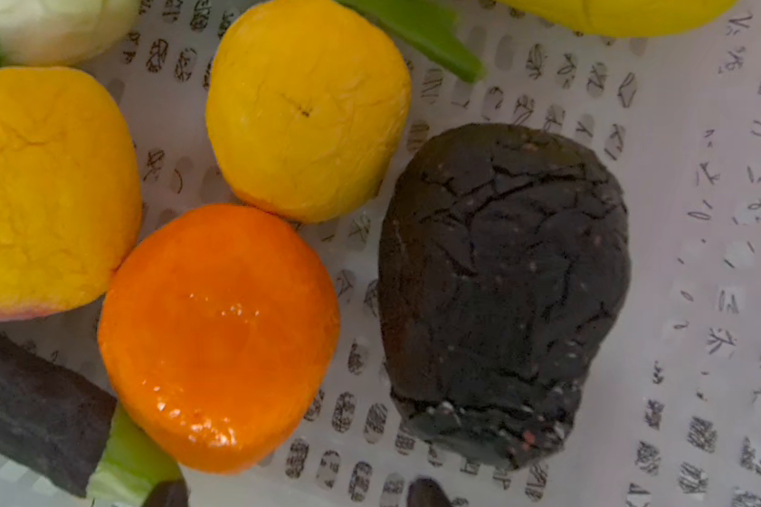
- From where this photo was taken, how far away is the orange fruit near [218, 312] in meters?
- 0.136 meters.
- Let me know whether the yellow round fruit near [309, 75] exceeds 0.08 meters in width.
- Nope.
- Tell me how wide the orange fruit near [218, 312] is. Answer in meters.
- 0.054 meters.
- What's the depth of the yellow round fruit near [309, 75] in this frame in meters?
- 0.140 meters.
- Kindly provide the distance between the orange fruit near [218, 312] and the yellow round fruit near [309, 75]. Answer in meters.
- 0.054 meters.
